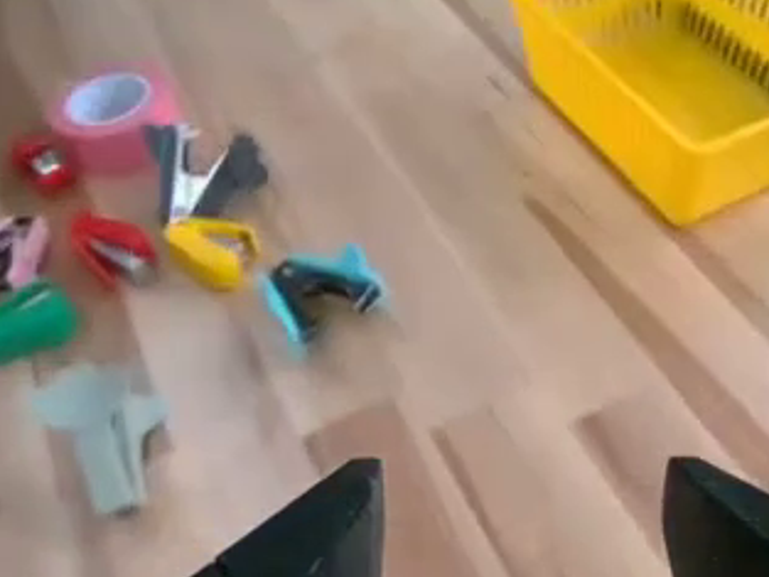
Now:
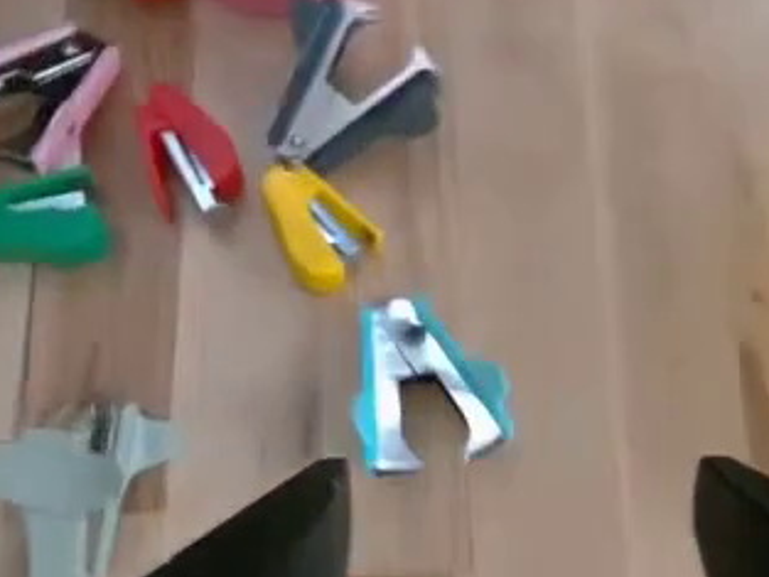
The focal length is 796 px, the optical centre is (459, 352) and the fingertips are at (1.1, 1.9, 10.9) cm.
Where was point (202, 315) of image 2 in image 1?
[155, 333]
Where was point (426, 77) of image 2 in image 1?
[245, 139]
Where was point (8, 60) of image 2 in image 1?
out of view
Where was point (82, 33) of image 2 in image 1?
[17, 218]
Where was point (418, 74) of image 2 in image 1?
[239, 139]
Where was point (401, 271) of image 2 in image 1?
[276, 252]
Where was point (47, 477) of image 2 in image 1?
[79, 400]
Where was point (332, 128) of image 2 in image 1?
[198, 192]
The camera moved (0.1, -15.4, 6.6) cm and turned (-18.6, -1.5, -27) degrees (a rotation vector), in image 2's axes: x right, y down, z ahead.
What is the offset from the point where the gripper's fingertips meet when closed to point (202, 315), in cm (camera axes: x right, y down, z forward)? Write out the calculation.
Match in image 1: (155, 333)
Lens distortion: small
Without the rotation = (155, 333) rotated by (18.6, 1.5, 27) degrees = (260, -74)
Parallax in y = -74 - 315 = -389 px
Pixels from centre = -74 - 352 = -426 px
Depth = (focal length × move down - pixels from centre × move ahead) / parallax = (796 × (-15.4) - (-426) × 6.6) / (-389) = (-12258.4 - (-2811.6)) / (-389) = -9446.8 / (-389) = 24.3 cm
Right of the camera = (x - centre x) × depth / focal length = (202 - 459) × 24.3 / 796 = -7.8 cm
Down from the camera = (y - centre y) × depth / focal length = (315 - 352) × 24.3 / 796 = -1.1 cm
Offset = (right, down, depth) - fingertips = (-7.8, -1.1, 24.3) - (1.1, 1.9, 10.9) = (-8.9, -3.0, 13.4) cm
If I closed now, would that point be between the fingertips? no
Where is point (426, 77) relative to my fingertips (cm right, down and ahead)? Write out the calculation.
Match in image 1: (245, 139)
Lens distortion: small
Without the rotation = (245, 139) rotated by (18.6, 1.5, 27) degrees = (438, -253)
Parallax in y = -253 - 77 = -330 px
Pixels from centre = -253 - 352 = -605 px
Depth = (focal length × move down - pixels from centre × move ahead) / parallax = (796 × (-15.4) - (-605) × 6.6) / (-330) = (-12258.4 - (-3993)) / (-330) = -8265.4 / (-330) = 25.0 cm
Right of the camera = (x - centre x) × depth / focal length = (426 - 459) × 25.0 / 796 = -1.0 cm
Down from the camera = (y - centre y) × depth / focal length = (77 - 352) × 25.0 / 796 = -8.6 cm
Offset = (right, down, depth) - fingertips = (-1.0, -8.6, 25.0) - (1.1, 1.9, 10.9) = (-2.1, -10.5, 14.1) cm
If I closed now, would that point be between the fingertips? no
